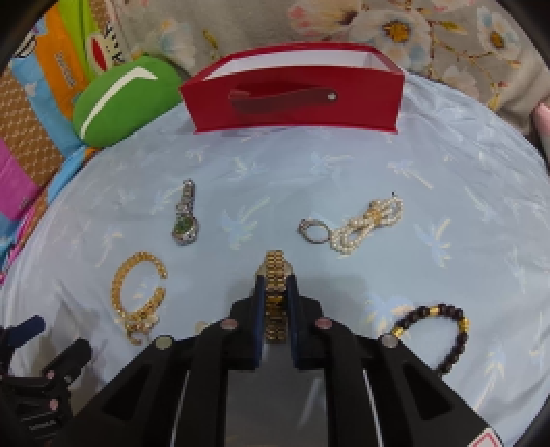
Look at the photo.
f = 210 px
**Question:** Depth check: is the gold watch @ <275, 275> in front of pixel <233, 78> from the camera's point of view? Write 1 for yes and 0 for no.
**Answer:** 1

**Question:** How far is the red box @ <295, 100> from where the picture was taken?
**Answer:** 0.235m

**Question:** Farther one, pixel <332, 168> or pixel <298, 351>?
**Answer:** pixel <332, 168>

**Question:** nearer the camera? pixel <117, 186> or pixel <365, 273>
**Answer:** pixel <365, 273>

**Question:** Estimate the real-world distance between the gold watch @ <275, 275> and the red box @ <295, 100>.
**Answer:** 0.225m

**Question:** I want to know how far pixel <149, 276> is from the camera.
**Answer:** 0.148m

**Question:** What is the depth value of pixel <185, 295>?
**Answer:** 0.136m

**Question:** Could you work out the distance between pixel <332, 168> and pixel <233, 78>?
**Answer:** 0.187m

